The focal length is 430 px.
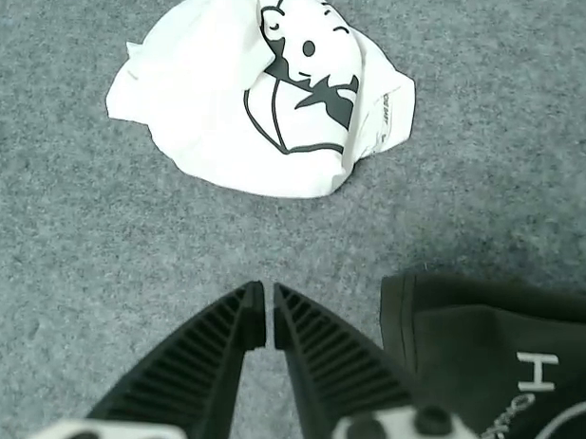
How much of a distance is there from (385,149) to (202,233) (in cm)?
13.6

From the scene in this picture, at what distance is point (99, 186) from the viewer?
308 mm

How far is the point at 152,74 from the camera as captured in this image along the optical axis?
29.7cm

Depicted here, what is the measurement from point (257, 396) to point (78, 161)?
0.209 meters

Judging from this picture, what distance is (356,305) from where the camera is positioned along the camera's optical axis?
0.882 ft

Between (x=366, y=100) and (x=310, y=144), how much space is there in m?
0.054

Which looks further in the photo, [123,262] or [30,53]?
[30,53]

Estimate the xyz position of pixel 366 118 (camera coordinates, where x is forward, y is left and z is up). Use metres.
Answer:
(0.283, -0.048, 0.067)

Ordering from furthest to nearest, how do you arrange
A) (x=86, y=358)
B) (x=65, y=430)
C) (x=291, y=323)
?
(x=86, y=358), (x=291, y=323), (x=65, y=430)

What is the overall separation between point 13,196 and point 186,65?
0.527ft

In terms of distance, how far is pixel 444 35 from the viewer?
306 mm

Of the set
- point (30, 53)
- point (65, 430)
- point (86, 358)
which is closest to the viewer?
point (65, 430)

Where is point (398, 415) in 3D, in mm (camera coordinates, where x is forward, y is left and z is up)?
(77, -19, -35)

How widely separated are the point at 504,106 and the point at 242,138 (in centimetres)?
17.6

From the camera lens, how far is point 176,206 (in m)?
0.298

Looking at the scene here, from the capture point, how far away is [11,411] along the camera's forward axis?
27.6cm

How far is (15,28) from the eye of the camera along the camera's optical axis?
0.349m

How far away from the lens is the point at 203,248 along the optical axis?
288 mm

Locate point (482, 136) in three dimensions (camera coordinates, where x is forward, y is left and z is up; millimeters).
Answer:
(286, -125, 55)

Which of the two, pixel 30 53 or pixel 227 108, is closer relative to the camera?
pixel 227 108

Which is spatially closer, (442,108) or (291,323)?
(291,323)

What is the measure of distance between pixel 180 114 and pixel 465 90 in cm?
19.4

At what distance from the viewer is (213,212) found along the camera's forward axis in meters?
0.294
